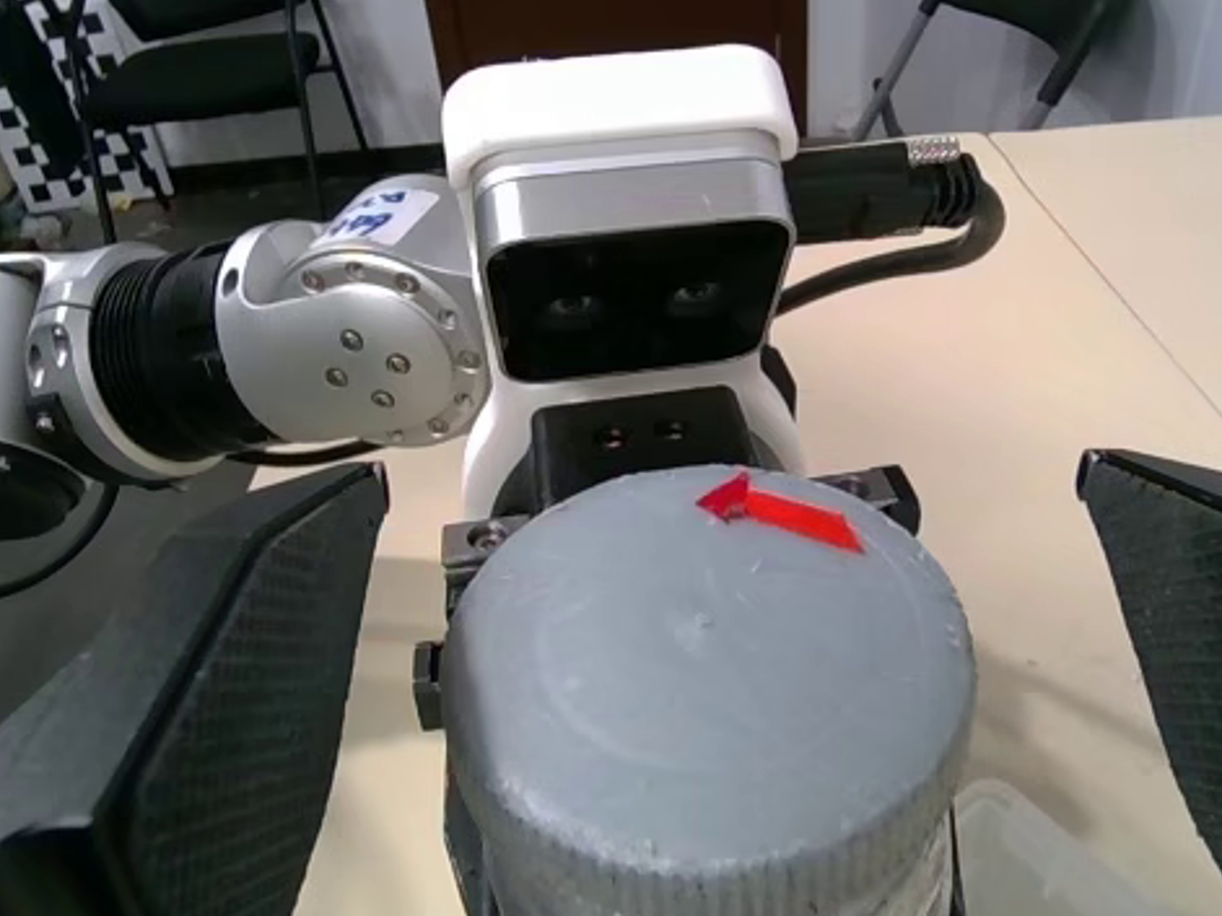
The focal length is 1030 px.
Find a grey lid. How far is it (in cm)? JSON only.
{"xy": [706, 714], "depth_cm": 7.6}
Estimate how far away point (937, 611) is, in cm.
8.5
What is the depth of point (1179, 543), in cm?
8.5
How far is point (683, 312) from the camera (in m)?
0.15
